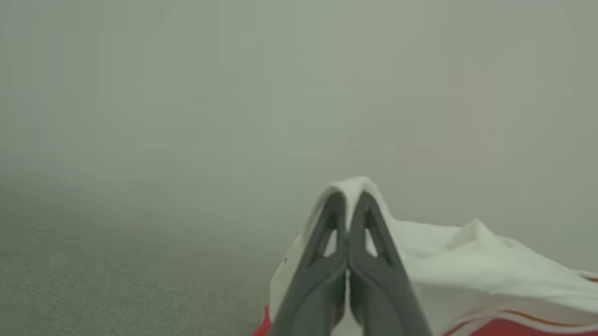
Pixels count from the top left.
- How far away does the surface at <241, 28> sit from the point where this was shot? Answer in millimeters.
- 380 millimeters
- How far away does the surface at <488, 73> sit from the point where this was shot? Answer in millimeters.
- 393 millimeters
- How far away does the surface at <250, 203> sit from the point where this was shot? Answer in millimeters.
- 457 millimeters
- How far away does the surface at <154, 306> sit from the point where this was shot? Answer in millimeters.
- 272 millimeters
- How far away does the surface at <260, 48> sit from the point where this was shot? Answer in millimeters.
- 387 millimeters
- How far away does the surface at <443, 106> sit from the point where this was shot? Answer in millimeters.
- 408 millimeters
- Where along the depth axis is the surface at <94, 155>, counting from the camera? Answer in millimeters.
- 433 millimeters
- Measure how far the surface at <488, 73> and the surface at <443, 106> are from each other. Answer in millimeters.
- 55 millimeters
